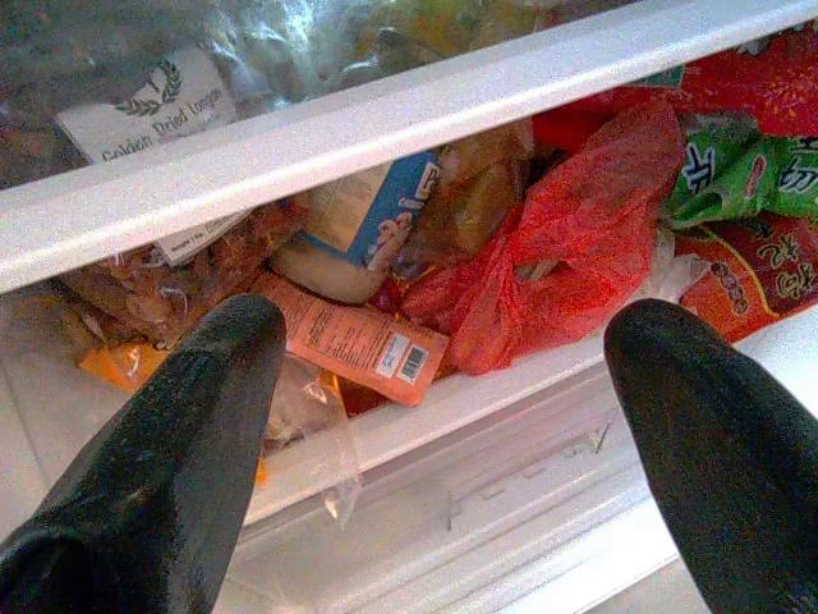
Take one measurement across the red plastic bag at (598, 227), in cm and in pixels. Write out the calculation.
Real size ≈ 17.6 cm
Edges: (448, 353), (682, 158)
Size in pixels = sqrt((682 - 448)^2 + (353 - 158)^2) = 305 px
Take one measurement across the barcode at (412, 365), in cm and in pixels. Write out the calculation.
Real size ≈ 2.1 cm
Edges: (405, 380), (421, 348)
Size in pixels = sqrt((421 - 405)^2 + (380 - 348)^2) = 36 px
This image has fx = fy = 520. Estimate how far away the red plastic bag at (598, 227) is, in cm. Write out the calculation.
Depth = focal length * real size / size in pixels = 520 * 17.6 / 305 = 30.0 cm
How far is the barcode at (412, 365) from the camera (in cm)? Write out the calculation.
Depth = focal length * real size / size in pixels = 520 * 2.1 / 36 = 30.3 cm
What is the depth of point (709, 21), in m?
0.178
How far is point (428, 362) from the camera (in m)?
0.316
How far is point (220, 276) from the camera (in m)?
0.273
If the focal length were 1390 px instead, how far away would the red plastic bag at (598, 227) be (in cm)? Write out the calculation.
Depth = focal length * real size / size in pixels = 1390 * 17.6 / 305 = 80.2 cm
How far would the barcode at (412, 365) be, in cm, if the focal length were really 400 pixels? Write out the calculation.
Depth = focal length * real size / size in pixels = 400 * 2.1 / 36 = 23.3 cm
